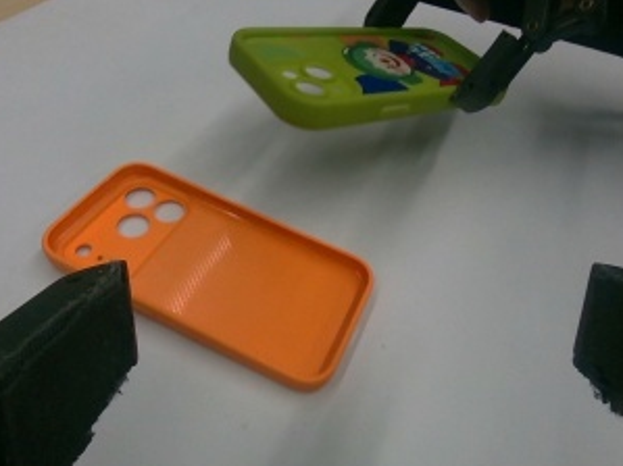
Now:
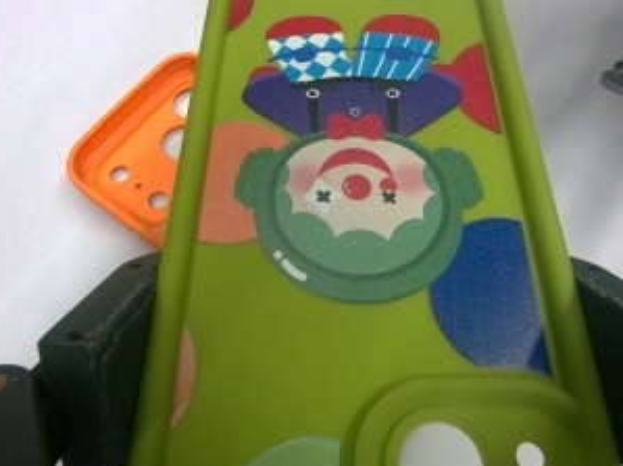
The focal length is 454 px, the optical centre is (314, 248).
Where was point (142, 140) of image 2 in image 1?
[101, 226]
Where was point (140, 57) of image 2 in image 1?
[96, 170]
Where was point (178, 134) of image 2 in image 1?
[130, 220]
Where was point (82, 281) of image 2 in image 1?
hidden
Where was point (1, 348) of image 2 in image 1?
out of view
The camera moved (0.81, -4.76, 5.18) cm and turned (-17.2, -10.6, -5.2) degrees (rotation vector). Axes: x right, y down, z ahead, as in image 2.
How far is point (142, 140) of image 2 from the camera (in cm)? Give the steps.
Same point in image 1: (101, 226)
Lens distortion: small
Corrected for the turn = (101, 226) rotated by (17.2, 10.6, 5.2) degrees = (195, 73)
Disparity in y = 73 - 140 = -67 px
Pixels from centre = 73 - 248 = -175 px
Depth = (focal length * move down - pixels from centre * move ahead) / disparity = (454 * (-4.76) - (-175) * 5.18) / (-67) = (-2161.04 - (-906.5)) / (-67) = -1254.54 / (-67) = 18.7 cm
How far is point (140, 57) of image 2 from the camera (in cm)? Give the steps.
Same point in image 1: (96, 170)
Lens distortion: small
Corrected for the turn = (96, 170) rotated by (17.2, 10.6, 5.2) degrees = (190, 11)
Disparity in x = 190 - 140 = 50 px
Pixels from centre = 190 - 314 = -124 px
Depth = (focal length * move right - pixels from centre * move ahead) / disparity = (454 * 0.81 - (-124) * 5.18) / 50 = (367.74 - (-642.32)) / 50 = 1010.06 / 50 = 20.2 cm
